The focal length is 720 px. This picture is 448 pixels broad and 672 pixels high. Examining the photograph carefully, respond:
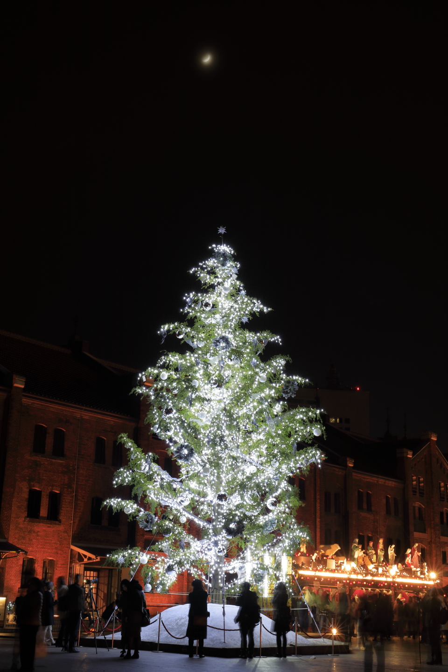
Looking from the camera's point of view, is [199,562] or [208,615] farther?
[199,562]

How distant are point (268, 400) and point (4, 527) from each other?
12364 mm

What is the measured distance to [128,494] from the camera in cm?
3438

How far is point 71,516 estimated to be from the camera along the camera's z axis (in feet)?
104

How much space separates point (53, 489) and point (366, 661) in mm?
20150

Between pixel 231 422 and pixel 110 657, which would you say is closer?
pixel 110 657

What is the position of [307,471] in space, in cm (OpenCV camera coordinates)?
(291, 472, 2520)

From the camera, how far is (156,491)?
24.2 m

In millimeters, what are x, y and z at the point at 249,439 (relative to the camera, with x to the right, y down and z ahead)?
(900, 3593, 25078)

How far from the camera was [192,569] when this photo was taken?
23969 mm

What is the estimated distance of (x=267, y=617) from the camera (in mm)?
21609

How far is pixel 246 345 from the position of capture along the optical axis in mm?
25109

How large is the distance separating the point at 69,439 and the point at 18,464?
287 centimetres

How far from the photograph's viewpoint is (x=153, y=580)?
24125 mm

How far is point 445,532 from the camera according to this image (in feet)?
175

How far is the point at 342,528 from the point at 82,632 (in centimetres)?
2522

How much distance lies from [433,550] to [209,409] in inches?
1309

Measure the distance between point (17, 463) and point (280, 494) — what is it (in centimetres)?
1199

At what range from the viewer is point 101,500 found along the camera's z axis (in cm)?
3328

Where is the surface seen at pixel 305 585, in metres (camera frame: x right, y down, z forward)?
(3.41, 10.44, 30.19)
